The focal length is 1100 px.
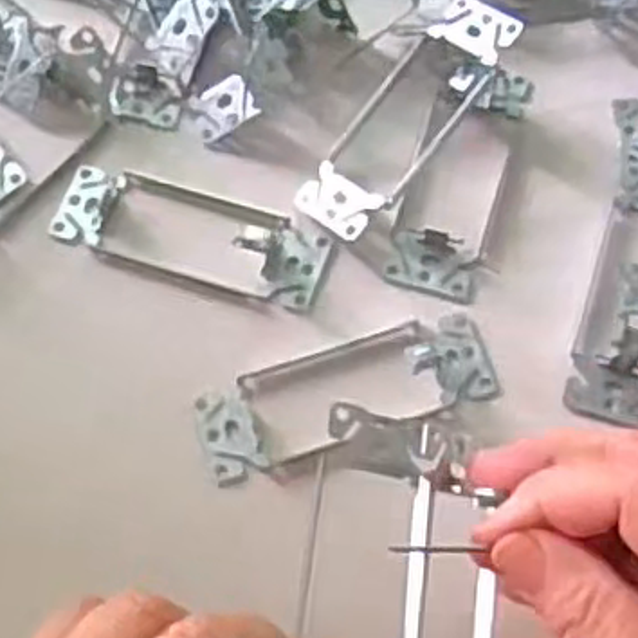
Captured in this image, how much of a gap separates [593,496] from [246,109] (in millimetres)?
219

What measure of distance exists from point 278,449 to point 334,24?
0.187 m

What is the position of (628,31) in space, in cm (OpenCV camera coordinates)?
(13.0, -12.1, 45.8)

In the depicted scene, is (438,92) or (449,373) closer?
(449,373)

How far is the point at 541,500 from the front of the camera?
11.80 inches

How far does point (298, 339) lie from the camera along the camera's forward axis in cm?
40.8

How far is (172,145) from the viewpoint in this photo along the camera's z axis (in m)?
0.443

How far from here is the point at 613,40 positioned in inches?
17.95

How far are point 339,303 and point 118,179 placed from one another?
103 millimetres

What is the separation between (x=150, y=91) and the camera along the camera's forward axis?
0.451 meters

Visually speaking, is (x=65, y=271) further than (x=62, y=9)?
No

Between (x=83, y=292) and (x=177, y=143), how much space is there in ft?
0.237

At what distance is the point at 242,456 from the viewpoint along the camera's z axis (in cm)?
38.9

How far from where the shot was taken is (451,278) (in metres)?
0.414

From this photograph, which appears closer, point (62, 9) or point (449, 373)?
point (449, 373)

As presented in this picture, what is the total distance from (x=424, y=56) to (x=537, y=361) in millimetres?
140

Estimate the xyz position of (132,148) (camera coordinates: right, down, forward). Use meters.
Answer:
(-0.075, -0.068, 0.443)

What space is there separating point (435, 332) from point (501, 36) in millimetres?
116

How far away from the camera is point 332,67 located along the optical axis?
0.454 m

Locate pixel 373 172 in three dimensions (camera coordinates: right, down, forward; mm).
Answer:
(22, -58, 432)

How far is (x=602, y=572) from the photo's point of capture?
293mm
